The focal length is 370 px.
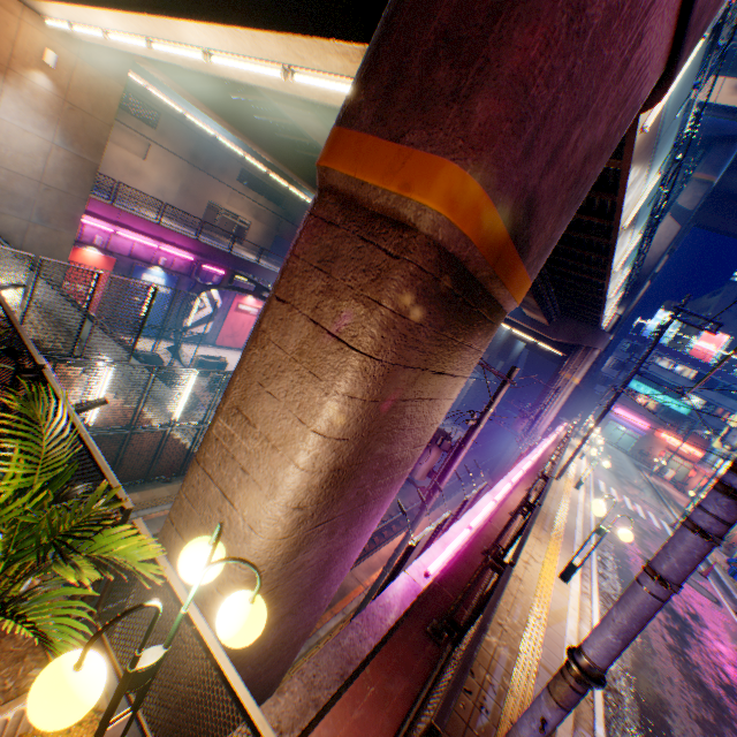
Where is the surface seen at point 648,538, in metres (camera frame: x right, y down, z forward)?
(13.32, 8.07, 17.50)

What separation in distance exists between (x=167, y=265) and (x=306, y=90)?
65.9 feet

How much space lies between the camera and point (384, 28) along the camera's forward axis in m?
2.92

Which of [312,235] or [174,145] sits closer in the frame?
[312,235]

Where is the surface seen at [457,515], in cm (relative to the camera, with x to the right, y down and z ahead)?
(296, 487, 1222)

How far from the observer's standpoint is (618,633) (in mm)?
2639

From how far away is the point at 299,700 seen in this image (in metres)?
3.64

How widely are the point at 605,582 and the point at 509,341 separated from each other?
3927 cm

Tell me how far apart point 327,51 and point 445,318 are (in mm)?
3943

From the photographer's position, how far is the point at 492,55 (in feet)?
8.05

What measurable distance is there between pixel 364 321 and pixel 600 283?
68.9ft

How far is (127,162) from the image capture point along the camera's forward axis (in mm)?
35531

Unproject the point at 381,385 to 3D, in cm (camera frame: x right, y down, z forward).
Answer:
(12, 15, 329)

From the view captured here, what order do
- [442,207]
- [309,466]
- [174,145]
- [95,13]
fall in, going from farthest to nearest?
1. [174,145]
2. [95,13]
3. [309,466]
4. [442,207]

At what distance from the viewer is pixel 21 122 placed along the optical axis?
12500 mm

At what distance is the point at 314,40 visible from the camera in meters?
4.61

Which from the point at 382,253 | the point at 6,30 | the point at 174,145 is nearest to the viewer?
the point at 382,253

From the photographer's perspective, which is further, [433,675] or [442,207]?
[433,675]

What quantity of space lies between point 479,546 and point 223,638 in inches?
214

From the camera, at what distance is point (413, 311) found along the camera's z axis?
3047mm

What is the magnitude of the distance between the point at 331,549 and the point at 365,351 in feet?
9.91

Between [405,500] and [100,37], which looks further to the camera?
[405,500]

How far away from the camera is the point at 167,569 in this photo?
2898mm
